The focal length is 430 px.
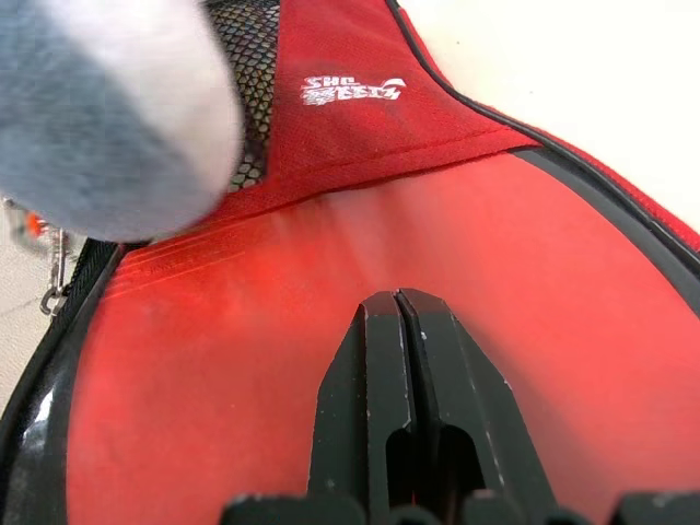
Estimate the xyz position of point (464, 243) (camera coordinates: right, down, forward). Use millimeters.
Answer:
(30, -5, 111)

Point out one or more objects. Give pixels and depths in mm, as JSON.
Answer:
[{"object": "zip edging", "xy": [613, 202], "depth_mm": 115}, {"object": "small white logo", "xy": [351, 90], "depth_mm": 136}]

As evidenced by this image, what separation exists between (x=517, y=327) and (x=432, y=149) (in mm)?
57

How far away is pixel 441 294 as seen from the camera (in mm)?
102

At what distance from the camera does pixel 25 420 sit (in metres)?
0.093

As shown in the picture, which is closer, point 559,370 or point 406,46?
point 559,370

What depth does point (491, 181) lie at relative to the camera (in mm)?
121

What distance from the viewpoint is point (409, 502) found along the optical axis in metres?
0.062

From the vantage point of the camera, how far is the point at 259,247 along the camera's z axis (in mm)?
113

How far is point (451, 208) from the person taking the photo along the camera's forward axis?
0.383 ft

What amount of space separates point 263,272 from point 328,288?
0.057ft

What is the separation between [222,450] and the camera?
89mm

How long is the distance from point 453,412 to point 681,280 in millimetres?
76

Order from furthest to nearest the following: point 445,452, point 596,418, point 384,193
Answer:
1. point 384,193
2. point 596,418
3. point 445,452

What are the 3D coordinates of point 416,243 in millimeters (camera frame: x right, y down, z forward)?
(18, -5, 111)

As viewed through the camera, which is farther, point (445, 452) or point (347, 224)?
point (347, 224)

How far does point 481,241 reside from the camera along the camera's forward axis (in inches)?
4.38

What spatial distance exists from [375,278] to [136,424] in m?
0.062
